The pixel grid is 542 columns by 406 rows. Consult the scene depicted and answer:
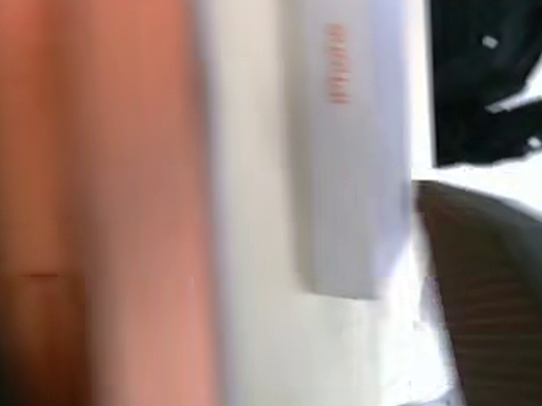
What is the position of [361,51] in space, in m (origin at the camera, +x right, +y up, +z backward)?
(0.032, 0.054, -0.240)

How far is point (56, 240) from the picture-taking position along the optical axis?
59mm

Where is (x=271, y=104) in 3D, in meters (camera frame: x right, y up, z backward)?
(0.000, 0.033, -0.225)

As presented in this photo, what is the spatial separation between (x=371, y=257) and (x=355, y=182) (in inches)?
1.14

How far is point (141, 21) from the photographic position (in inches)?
4.45

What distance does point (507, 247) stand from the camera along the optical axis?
0.253 ft

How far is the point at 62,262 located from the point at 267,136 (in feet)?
0.545

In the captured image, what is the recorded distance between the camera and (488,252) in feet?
0.264

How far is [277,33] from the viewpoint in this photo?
227 millimetres

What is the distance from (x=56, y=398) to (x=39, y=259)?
0.013 m

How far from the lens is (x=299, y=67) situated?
24.4 cm

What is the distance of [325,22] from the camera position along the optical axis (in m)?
0.240

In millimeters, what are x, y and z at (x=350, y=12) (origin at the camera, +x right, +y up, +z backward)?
(28, 68, -238)

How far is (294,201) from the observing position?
0.821 feet

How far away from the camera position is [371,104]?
0.801 ft

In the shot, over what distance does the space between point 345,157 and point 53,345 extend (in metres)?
0.198
